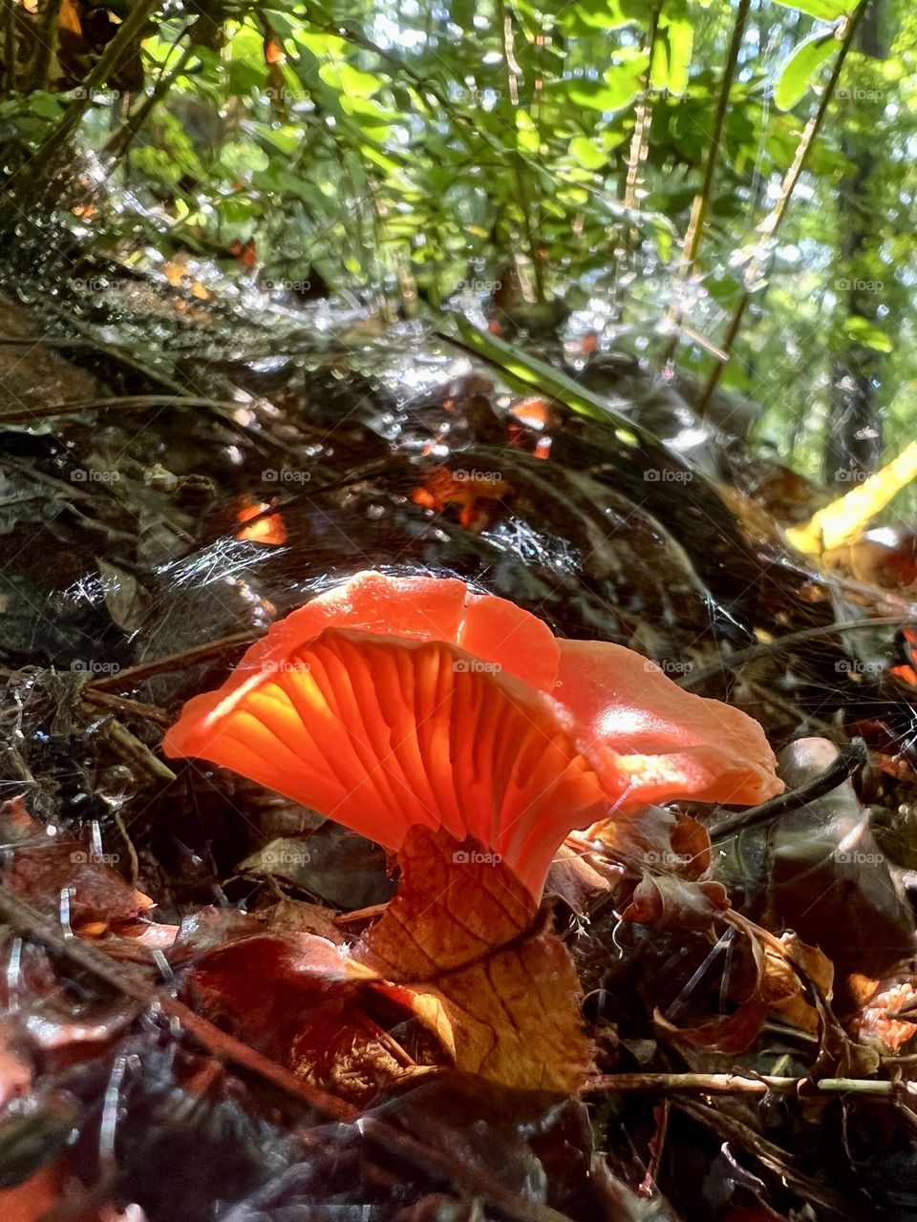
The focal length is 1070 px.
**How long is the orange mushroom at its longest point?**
The estimate for the length of the orange mushroom is 3.9 centimetres.

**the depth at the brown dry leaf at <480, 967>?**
The brown dry leaf at <480, 967> is at a depth of 7.1 centimetres.

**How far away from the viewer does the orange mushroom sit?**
The camera is separated from the orange mushroom by 6.7 centimetres.

